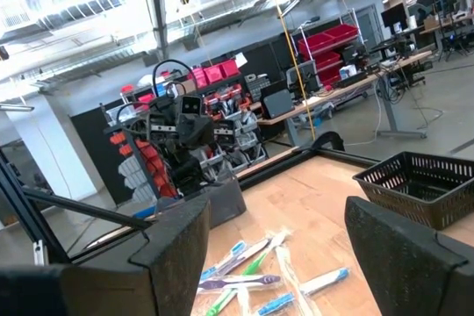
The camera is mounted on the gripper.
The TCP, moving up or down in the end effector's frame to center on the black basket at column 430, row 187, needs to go 5.4 inches down.
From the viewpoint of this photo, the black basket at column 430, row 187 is 17.2 inches away.
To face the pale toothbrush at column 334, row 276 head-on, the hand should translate 3.7 inches to the right and 7.8 inches down.
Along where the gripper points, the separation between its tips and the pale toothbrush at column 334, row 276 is 6.9 inches.
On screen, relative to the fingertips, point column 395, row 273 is lower.
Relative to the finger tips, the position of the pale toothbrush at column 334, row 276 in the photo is lower.
